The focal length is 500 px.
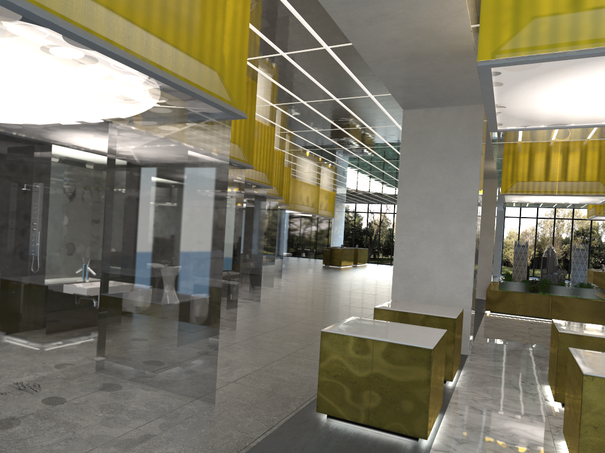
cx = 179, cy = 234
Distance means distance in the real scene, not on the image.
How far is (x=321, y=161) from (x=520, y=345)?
44.0 feet

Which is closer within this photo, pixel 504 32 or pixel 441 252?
pixel 504 32

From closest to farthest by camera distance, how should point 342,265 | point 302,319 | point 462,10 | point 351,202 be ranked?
point 462,10 → point 302,319 → point 342,265 → point 351,202

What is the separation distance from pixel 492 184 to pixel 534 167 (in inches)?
238

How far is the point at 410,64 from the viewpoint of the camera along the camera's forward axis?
338 inches

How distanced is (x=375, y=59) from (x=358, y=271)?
2995 cm

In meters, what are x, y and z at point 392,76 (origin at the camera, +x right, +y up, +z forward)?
(3.92, 2.90, 9.29)

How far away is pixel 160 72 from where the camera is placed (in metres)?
5.09

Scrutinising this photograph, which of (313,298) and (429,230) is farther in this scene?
(313,298)

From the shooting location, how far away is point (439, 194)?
438 inches

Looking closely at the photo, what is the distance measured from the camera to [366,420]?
6.09m

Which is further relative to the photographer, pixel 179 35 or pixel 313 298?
pixel 313 298

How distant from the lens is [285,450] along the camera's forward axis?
5.45 m

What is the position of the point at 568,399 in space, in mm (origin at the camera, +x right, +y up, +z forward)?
(4556, -1946, 5920)

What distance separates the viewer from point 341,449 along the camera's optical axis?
5.58 metres

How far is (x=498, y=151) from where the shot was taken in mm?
18752

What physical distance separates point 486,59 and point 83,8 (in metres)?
3.90

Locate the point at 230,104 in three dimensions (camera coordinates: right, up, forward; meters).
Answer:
(0.65, 1.66, 6.42)

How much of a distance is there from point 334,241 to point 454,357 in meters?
41.4

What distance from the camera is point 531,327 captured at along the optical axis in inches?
594

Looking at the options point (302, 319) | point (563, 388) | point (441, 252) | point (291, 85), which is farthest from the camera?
point (302, 319)

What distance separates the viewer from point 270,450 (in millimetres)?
5440

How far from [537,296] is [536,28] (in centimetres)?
1533
